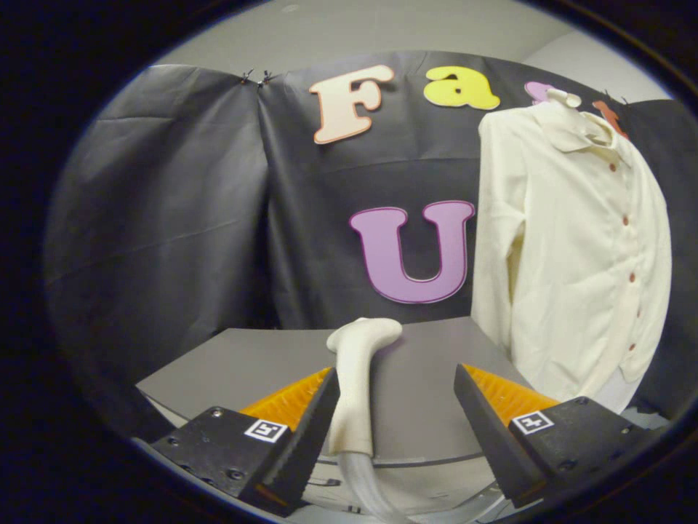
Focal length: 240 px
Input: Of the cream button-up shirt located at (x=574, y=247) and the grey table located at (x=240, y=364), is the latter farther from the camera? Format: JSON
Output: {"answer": true}
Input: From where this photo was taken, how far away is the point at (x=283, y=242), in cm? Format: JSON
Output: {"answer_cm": 64.1}
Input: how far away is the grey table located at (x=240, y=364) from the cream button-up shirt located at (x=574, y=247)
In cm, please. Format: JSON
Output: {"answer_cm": 52.6}
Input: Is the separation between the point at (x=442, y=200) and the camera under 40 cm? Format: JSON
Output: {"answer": false}
